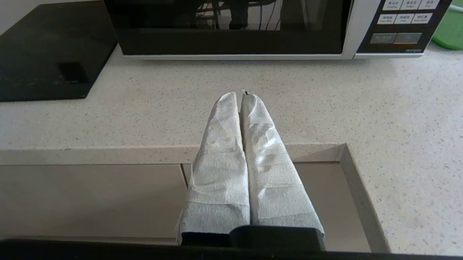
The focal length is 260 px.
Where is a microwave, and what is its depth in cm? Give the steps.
Pixel: (190, 15)
Opposite edges: (109, 14), (443, 14)
Size in pixels = 443 - 109 = 334 px
Real size ~ 50.4 cm
Depth = focal length * real size / size in pixels = 260 * 50.4 / 334 = 39.2 cm
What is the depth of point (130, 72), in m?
0.486
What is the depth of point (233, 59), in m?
0.470
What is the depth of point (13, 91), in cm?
46.6
